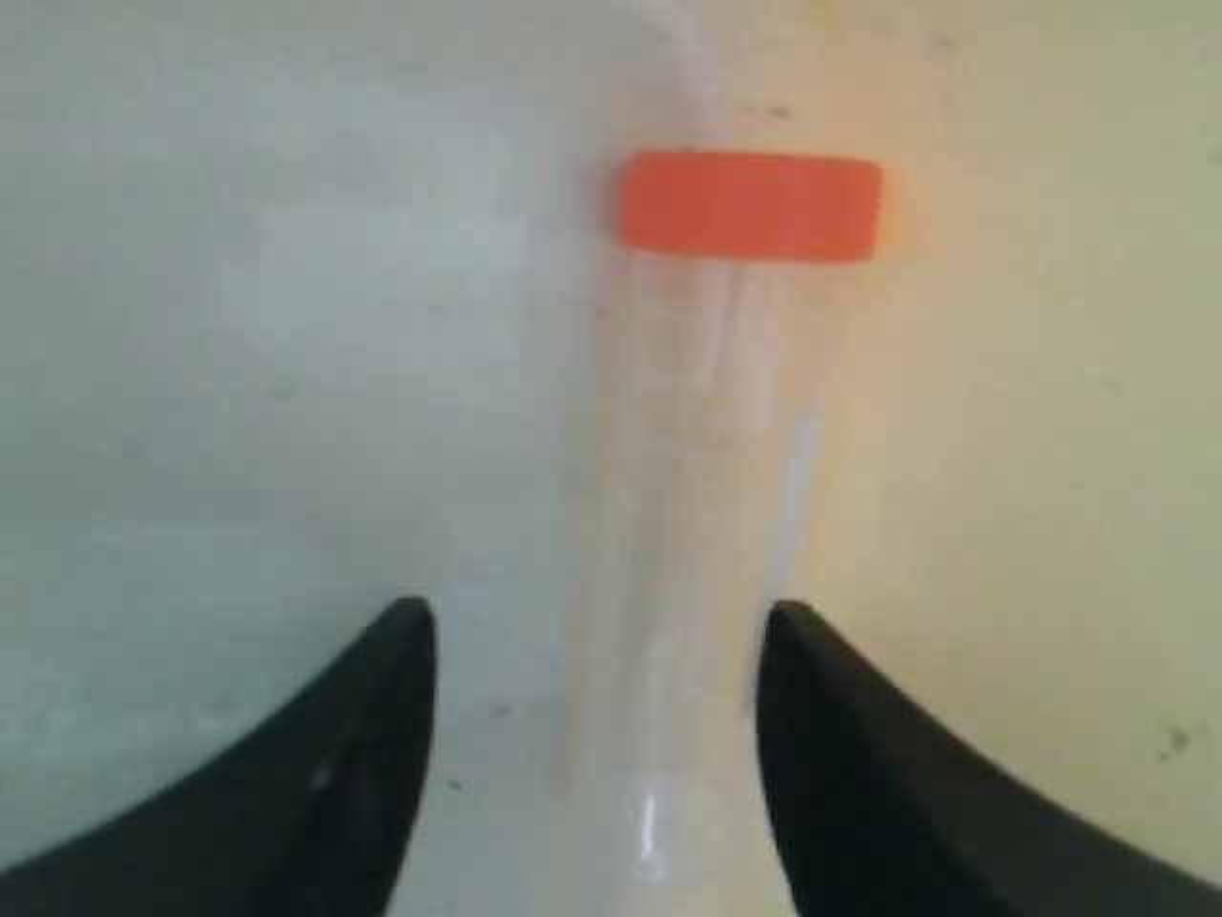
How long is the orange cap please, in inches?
approx. 1.3 inches

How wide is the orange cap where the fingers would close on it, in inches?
approx. 0.5 inches

